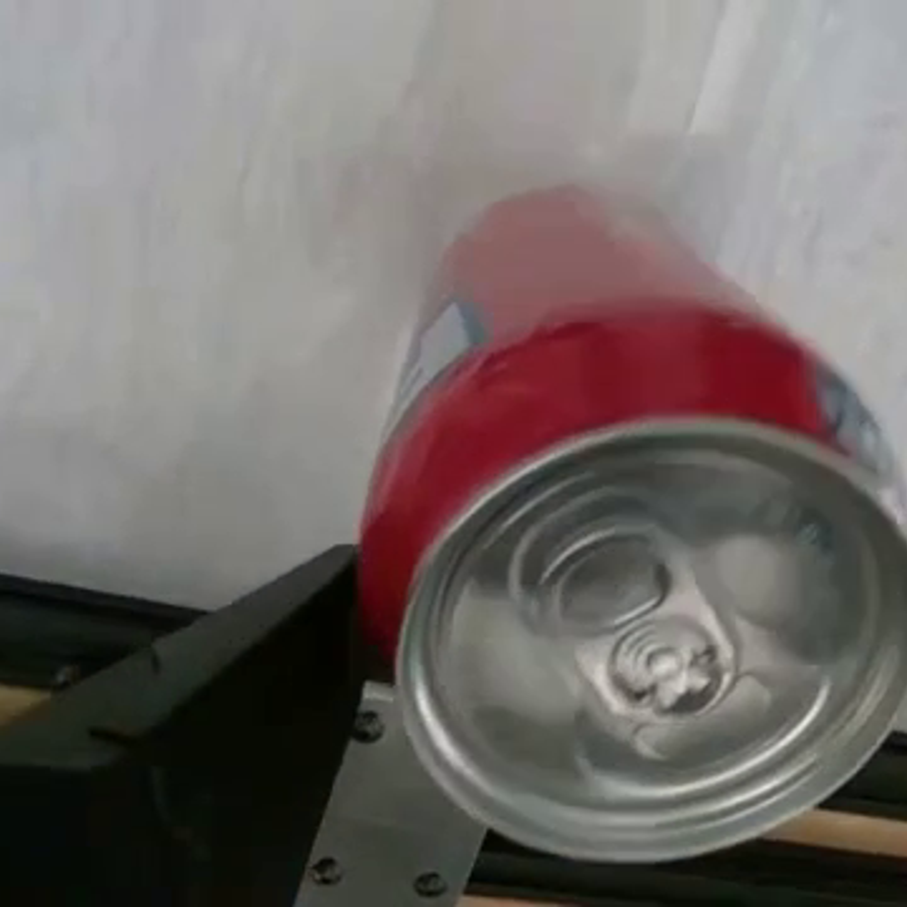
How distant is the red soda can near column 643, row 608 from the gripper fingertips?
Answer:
About 0.013m
